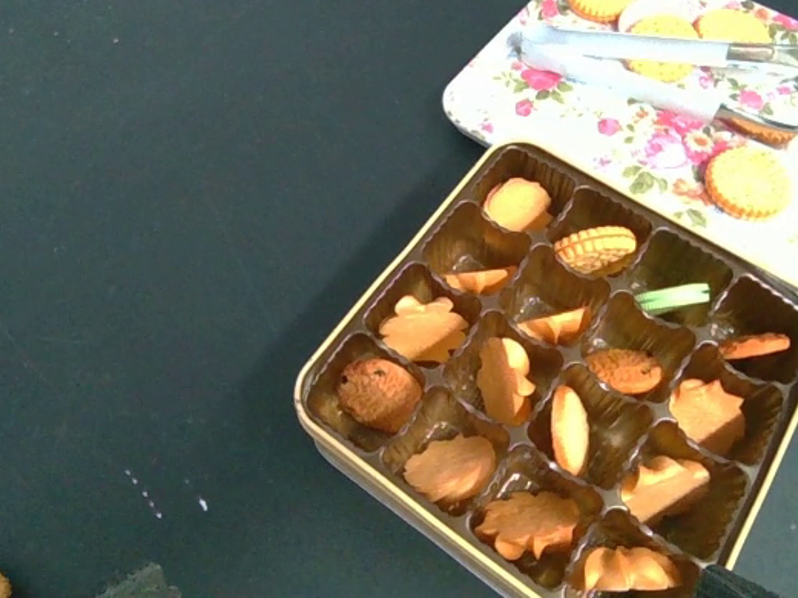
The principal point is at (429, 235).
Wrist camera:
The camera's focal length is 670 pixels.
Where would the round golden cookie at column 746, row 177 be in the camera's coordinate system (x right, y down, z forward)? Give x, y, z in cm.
[18.4, -3.3, 38.5]
